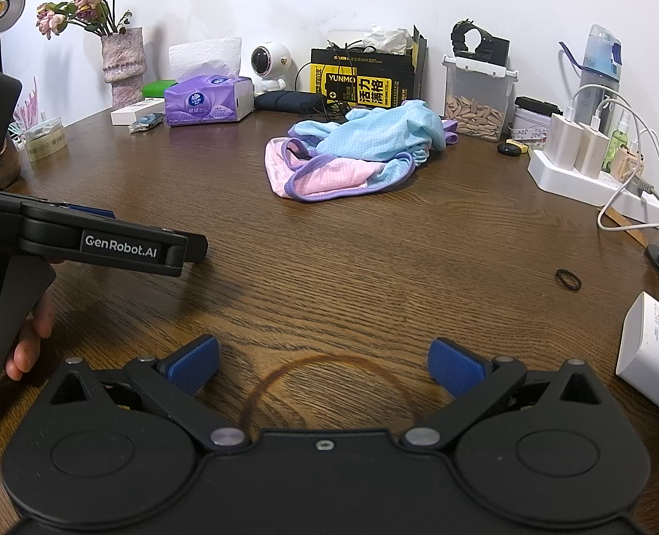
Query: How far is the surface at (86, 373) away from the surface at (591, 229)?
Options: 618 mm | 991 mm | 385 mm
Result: 385 mm
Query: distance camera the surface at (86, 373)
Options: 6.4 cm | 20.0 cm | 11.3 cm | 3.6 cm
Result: 6.4 cm
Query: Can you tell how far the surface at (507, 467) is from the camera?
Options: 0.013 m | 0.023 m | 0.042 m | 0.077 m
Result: 0.042 m
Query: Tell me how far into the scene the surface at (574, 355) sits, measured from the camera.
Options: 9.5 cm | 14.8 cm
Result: 14.8 cm
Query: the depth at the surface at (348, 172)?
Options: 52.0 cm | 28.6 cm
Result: 28.6 cm
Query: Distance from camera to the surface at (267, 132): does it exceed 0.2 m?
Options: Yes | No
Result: Yes
